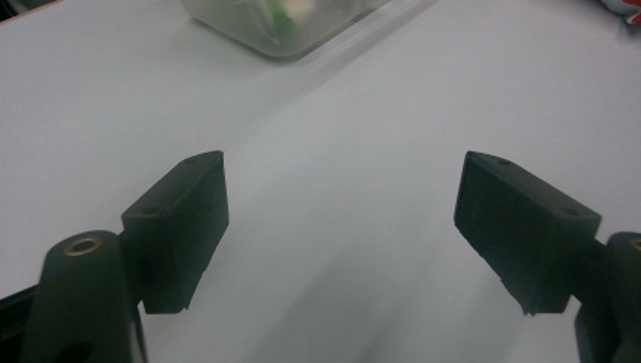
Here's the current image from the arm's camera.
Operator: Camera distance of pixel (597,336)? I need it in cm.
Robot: 6
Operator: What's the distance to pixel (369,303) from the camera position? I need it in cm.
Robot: 13
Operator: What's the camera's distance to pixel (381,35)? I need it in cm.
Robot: 25
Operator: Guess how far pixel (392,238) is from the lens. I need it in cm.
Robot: 14
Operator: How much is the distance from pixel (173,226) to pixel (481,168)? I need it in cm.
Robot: 8
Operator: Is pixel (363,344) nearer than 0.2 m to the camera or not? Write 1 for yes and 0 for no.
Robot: 1
